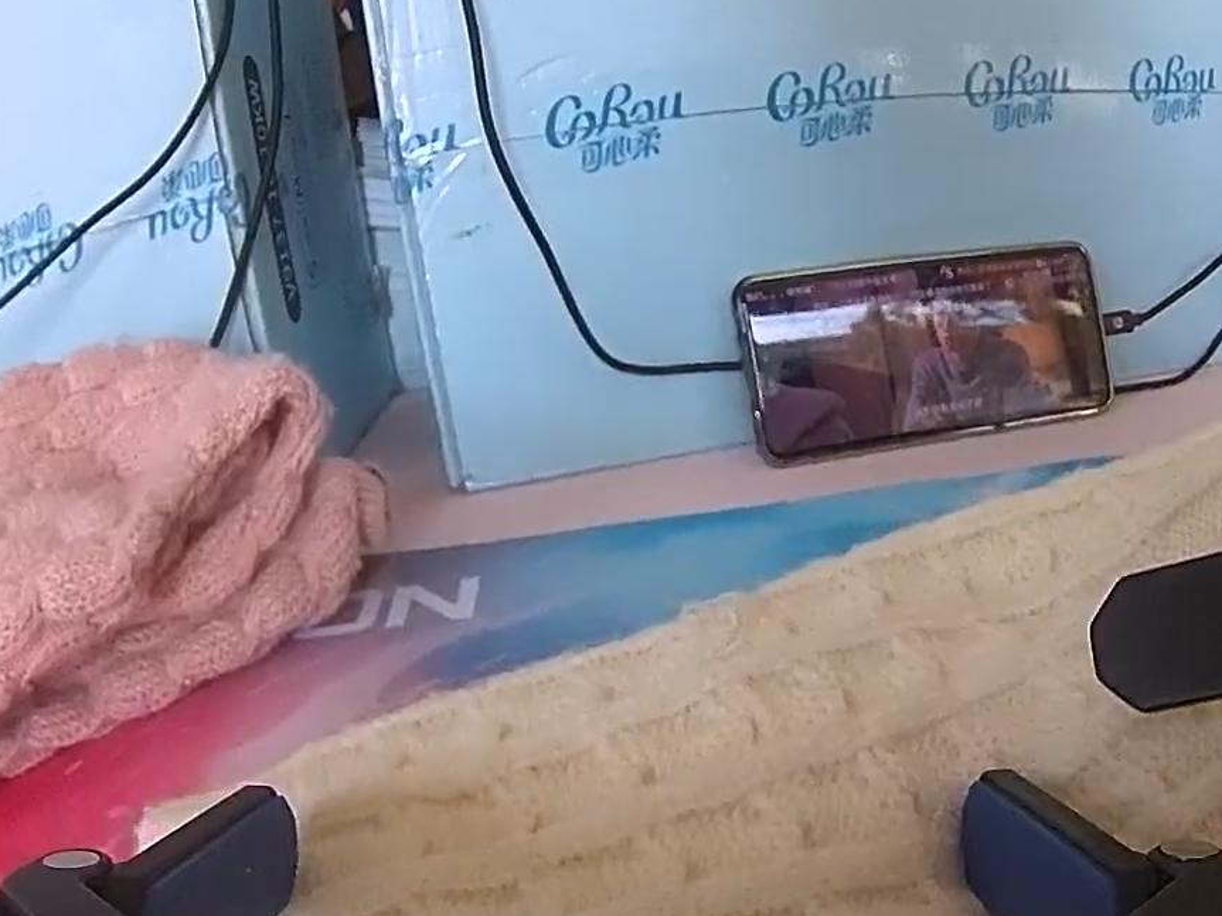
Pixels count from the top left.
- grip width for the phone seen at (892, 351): 7.5 cm
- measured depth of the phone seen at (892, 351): 42.0 cm
